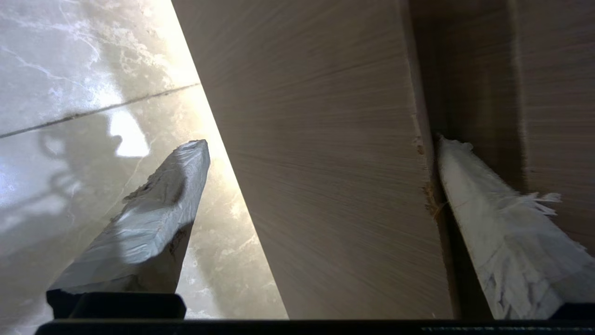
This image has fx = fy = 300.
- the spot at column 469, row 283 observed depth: 12.2 cm
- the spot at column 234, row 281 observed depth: 56.0 cm
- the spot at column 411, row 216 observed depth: 12.7 cm
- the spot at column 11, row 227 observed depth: 39.4 cm
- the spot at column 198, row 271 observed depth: 52.4 cm
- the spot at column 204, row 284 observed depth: 53.2 cm
